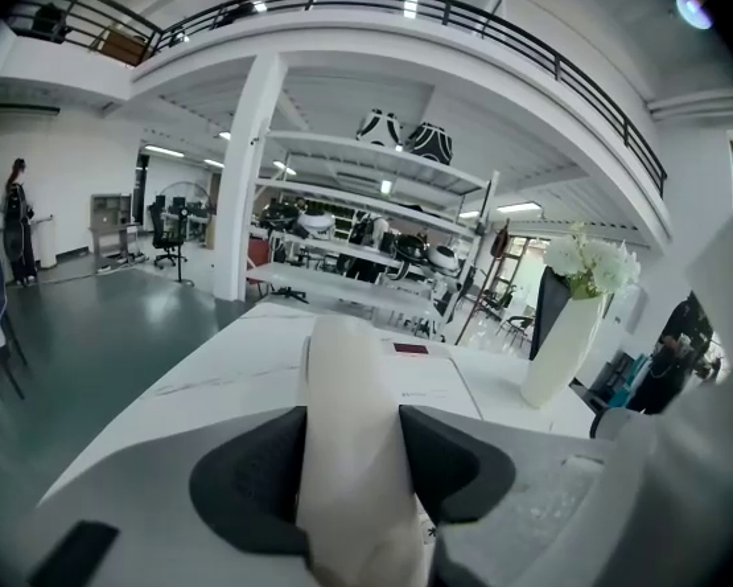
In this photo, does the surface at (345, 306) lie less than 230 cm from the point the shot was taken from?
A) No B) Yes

A

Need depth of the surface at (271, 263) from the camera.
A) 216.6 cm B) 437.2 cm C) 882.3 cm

A

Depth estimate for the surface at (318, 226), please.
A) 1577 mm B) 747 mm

A

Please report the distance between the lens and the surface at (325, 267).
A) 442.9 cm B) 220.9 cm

A

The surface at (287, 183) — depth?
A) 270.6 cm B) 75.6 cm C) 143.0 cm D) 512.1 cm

C

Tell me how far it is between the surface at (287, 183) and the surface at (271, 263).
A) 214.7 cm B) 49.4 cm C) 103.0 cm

C

